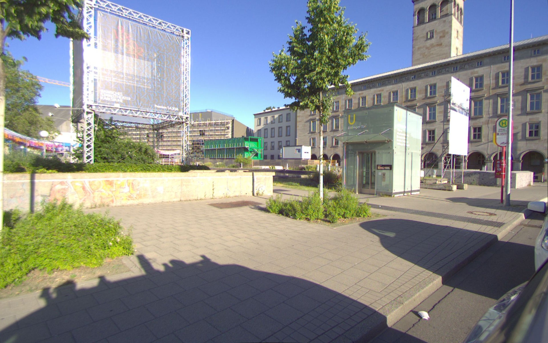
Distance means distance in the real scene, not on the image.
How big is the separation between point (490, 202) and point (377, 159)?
471 centimetres

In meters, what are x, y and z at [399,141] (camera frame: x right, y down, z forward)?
(6.12, -1.23, 13.45)

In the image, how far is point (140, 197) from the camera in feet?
28.2

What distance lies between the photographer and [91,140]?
15.1 m

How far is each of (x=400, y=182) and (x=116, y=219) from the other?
12.3 meters

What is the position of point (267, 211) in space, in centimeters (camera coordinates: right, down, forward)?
(-7, 116, 788)

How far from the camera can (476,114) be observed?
157 feet

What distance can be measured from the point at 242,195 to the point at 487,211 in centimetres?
833

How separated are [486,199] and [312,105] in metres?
10.3

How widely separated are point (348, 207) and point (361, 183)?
772 centimetres

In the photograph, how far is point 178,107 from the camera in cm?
1616

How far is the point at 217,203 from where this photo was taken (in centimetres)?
899

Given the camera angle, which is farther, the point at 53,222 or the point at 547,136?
the point at 547,136

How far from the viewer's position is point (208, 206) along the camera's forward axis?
845 cm

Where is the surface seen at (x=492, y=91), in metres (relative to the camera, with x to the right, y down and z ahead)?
(36.25, -12.07, 46.27)

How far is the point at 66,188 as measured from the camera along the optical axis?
24.2 feet

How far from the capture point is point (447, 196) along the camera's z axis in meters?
13.8

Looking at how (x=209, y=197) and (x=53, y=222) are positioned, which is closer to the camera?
(x=53, y=222)

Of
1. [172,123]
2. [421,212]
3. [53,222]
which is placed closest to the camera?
[53,222]

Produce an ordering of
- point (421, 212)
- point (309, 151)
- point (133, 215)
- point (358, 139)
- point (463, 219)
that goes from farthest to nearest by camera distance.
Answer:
point (309, 151), point (358, 139), point (421, 212), point (463, 219), point (133, 215)

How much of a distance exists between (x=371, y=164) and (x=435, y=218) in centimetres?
689

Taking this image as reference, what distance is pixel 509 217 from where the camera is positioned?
27.2ft

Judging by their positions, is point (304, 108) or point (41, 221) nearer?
point (41, 221)
